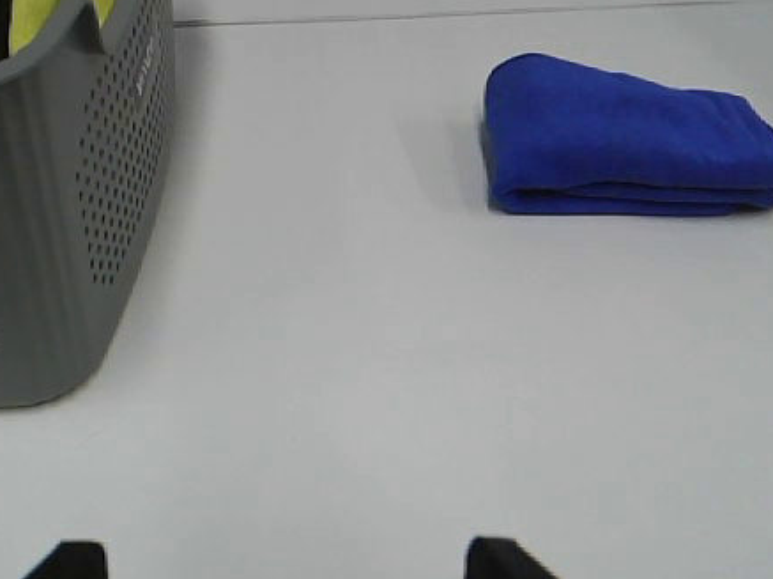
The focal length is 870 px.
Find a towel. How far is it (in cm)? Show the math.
Pixel: (588, 140)
Opposite edges: (641, 213), (642, 80)
Apparent span = sqrt((642 - 641)^2 + (213 - 80)^2) = 133 px
Real span ≈ 8.5 cm
Distance = focal length * real span / apparent span = 870 * 8.5 / 133 = 55.6 cm
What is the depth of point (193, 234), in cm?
54.3
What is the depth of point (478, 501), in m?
0.426
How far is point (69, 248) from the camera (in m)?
0.396
